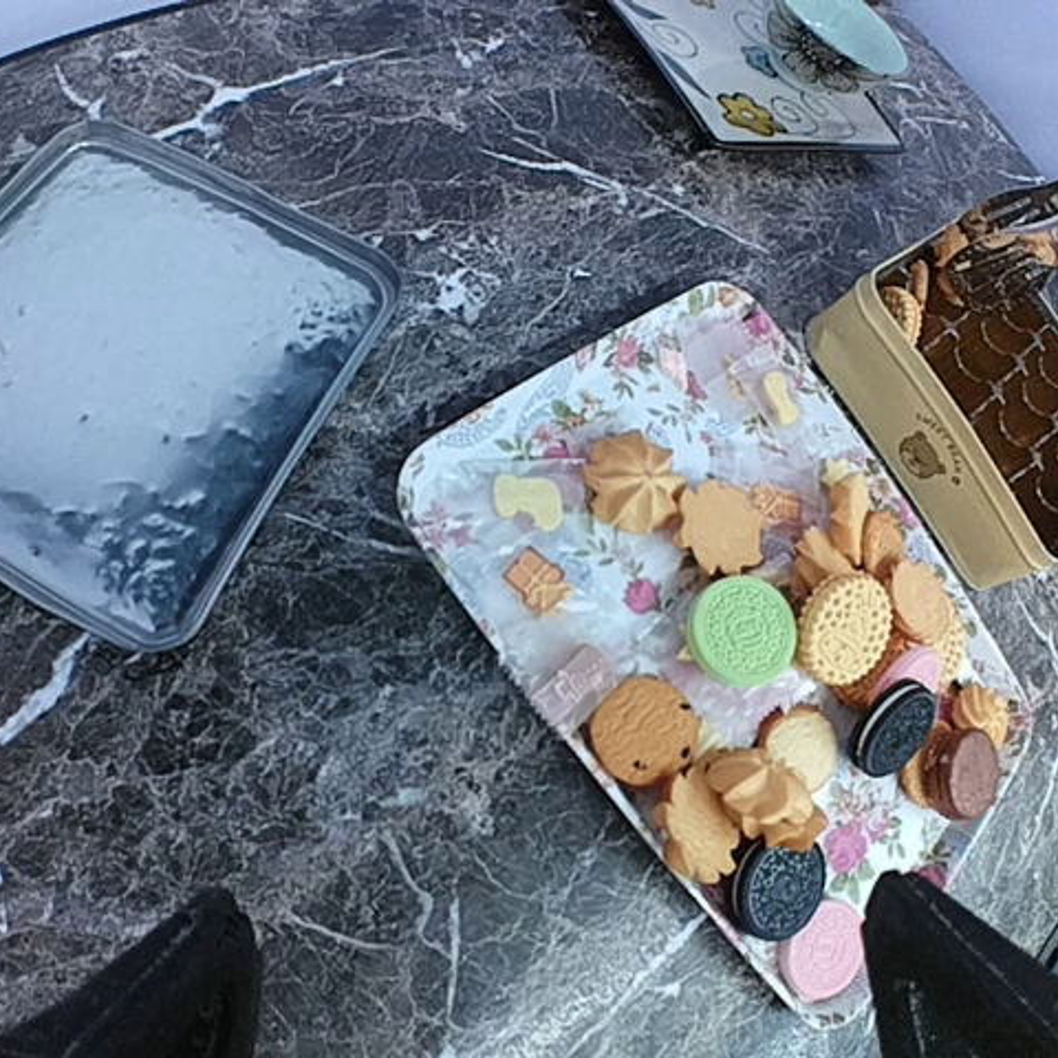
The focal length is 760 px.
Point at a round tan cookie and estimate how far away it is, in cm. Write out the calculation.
Position in the image: (642, 726)
Endpoints: (615, 690), (672, 774)
Span in the image = sqrt((672 - 615)^2 + (774 - 690)^2) = 102 px
Real span: about 3.7 cm
Distance from the camera = focal length * real span / span in the image = 760 * 3.7 / 102 = 27.6 cm
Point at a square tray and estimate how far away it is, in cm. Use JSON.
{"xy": [104, 380], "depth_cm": 24.7}
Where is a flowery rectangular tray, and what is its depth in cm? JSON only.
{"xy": [677, 375], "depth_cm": 33.6}
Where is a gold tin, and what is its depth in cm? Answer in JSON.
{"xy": [946, 450], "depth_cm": 34.4}
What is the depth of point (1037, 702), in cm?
37.1
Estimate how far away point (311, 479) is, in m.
0.269
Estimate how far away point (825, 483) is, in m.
0.345
